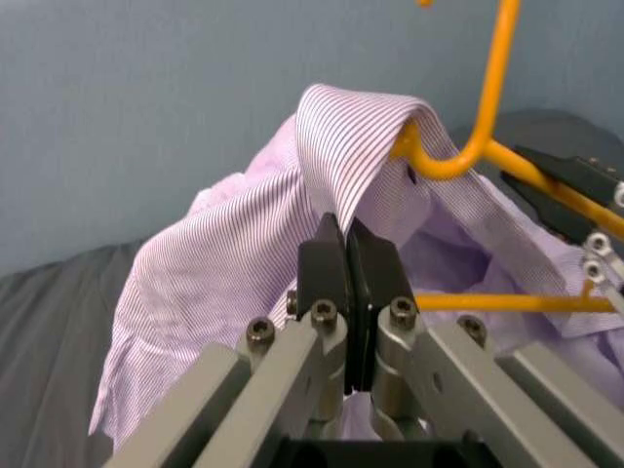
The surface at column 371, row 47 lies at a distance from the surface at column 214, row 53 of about 0.272 m.
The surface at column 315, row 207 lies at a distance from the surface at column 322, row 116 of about 0.036 m.
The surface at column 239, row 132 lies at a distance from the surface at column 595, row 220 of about 0.521 m.
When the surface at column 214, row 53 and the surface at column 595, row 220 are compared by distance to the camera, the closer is the surface at column 595, row 220.
